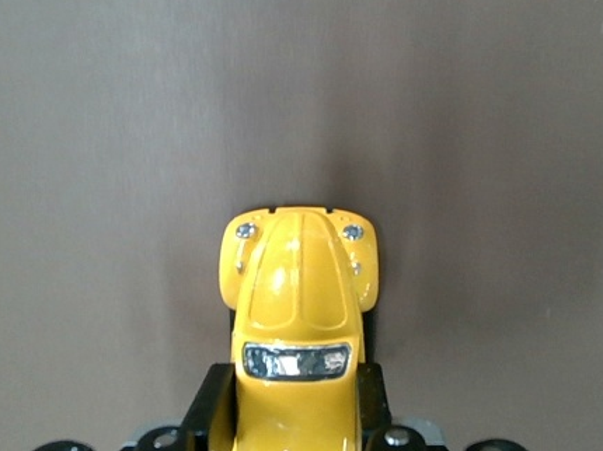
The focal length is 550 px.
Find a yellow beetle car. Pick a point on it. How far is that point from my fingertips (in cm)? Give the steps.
Where the fingertips would meet: at (294, 393), depth ≈ 16.4 cm
Yellow beetle car: at (297, 272), depth ≈ 14.0 cm
Ahead = object depth - fingertip depth = 14.0 - 16.4 = -2.4 cm
Right of the fingertips ≈ 0.3 cm
Down from the fingertips ≈ -4.1 cm
Straight-line distance = sqrt(ahead^2 + right^2 + down^2) = sqrt((-2.4)^2 + 0.3^2 + (-4.1)^2) = 4.8 cm
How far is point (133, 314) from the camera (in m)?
0.178
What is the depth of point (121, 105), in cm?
16.5
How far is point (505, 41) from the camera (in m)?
0.165
